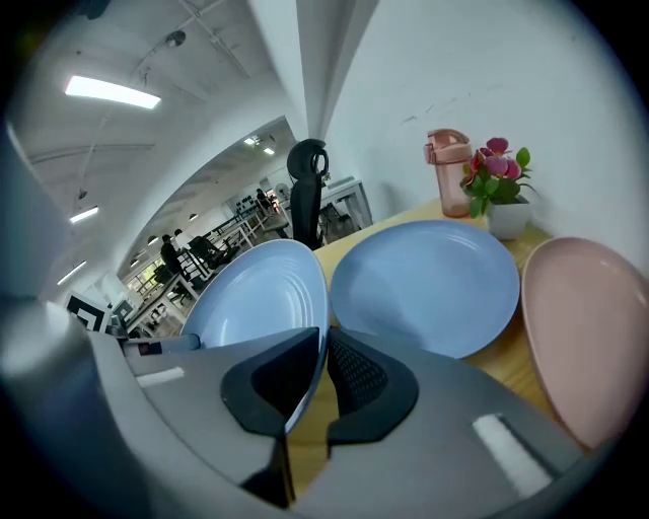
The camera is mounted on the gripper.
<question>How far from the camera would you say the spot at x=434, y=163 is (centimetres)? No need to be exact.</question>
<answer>Maybe 24 centimetres.</answer>
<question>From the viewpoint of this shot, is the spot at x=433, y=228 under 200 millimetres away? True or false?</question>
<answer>false</answer>
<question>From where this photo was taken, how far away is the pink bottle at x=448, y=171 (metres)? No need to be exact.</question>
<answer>Depth: 0.23 metres.</answer>
